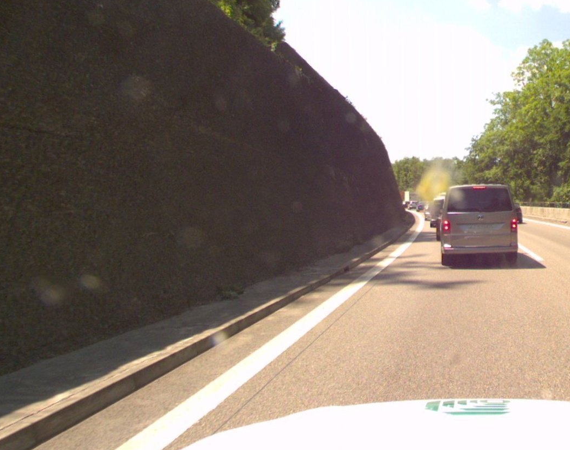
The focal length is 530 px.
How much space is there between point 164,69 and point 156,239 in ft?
9.81

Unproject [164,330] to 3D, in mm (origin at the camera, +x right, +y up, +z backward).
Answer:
(-1156, -1109, -6448)

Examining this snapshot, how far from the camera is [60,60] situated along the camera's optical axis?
23.2 ft

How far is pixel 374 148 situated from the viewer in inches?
1280

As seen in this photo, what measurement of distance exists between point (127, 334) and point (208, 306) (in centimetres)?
159

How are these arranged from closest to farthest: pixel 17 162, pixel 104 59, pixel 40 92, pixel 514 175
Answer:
1. pixel 17 162
2. pixel 40 92
3. pixel 104 59
4. pixel 514 175

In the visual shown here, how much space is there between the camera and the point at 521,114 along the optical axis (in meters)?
60.7

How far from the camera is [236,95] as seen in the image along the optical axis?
1178 cm

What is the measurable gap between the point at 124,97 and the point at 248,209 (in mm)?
3293

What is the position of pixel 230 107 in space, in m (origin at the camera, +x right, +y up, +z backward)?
(-0.94, 2.32, -11.30)

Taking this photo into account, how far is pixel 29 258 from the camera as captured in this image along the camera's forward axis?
5829 millimetres

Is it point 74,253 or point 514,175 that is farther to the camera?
point 514,175

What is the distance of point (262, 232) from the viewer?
1083 cm

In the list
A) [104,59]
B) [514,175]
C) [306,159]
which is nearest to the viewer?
[104,59]

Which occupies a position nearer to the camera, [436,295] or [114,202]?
[114,202]

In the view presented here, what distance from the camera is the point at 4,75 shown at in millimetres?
6202

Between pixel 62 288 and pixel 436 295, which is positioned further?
pixel 436 295

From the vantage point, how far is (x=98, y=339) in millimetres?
6219

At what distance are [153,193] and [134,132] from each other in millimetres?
820

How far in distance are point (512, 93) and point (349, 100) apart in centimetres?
3253

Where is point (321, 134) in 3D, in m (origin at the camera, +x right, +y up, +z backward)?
(1.31, 3.01, -18.24)

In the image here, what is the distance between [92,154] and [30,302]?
200cm

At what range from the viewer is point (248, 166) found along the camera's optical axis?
36.7 ft
